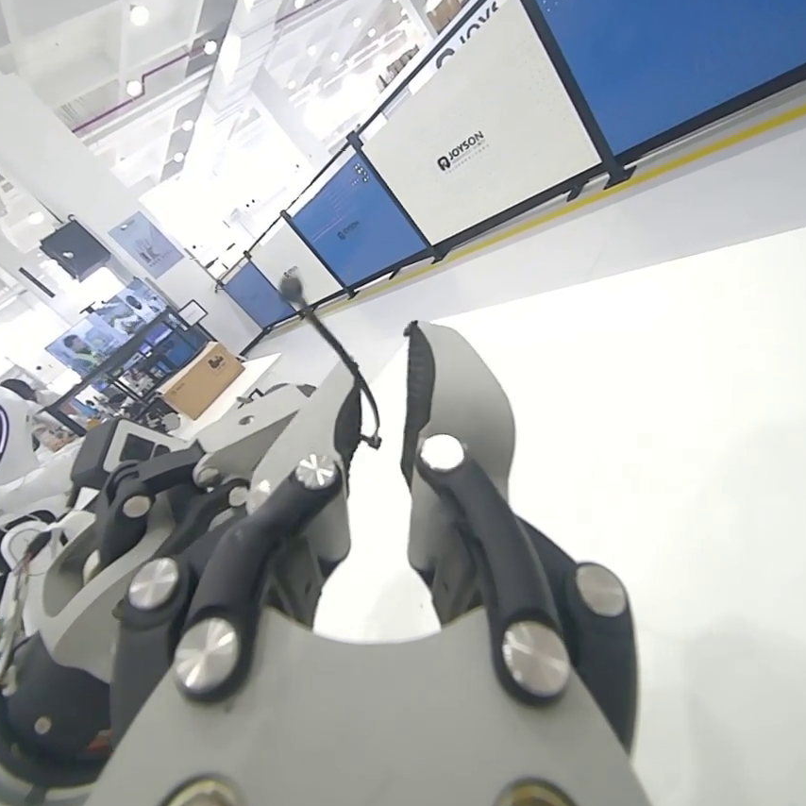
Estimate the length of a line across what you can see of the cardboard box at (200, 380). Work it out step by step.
Real size ≈ 29.6 cm
Opposite edges: (173, 408), (229, 352)
Size in pixels = √((229 - 173)² + (408 - 352)²) = 79 px
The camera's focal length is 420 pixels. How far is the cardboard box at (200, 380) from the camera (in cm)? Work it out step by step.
Depth = focal length × real size / size in pixels = 420 × 29.6 / 79 = 157.4 cm
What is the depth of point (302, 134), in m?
5.389
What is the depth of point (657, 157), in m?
2.019
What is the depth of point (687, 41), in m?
1.623
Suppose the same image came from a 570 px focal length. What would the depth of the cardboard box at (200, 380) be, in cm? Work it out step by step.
Depth = focal length × real size / size in pixels = 570 × 29.6 / 79 = 213.6 cm
